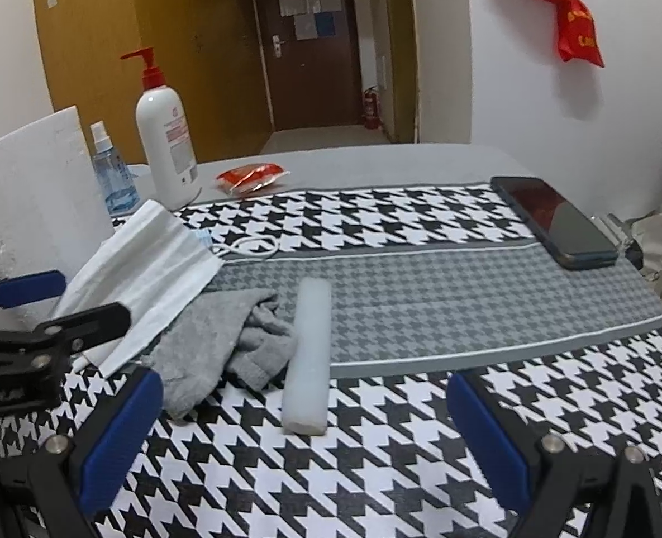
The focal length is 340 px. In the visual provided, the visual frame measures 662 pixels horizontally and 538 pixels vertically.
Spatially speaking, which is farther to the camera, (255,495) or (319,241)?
(319,241)

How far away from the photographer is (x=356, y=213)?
1.051 feet

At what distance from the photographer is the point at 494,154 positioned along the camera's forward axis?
1.489ft

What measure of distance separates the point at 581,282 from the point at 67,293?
0.378m

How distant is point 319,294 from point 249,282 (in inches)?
2.42

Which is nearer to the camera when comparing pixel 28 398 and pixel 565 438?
pixel 28 398

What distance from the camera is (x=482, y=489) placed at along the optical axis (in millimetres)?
118

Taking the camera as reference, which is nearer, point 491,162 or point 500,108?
point 491,162

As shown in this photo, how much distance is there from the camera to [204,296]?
208mm

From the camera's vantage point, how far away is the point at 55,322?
0.113m

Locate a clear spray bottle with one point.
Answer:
(111, 177)

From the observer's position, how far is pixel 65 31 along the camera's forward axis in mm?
891

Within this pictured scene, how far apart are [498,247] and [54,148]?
0.400m

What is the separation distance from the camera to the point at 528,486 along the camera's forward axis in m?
0.058

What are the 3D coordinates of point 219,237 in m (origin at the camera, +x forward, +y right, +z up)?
(0.308, -0.104, 0.029)

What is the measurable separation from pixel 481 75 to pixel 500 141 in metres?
0.273

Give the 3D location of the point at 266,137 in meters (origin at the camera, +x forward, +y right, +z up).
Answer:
(3.302, -0.650, 1.361)

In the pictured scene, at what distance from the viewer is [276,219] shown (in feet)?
1.075
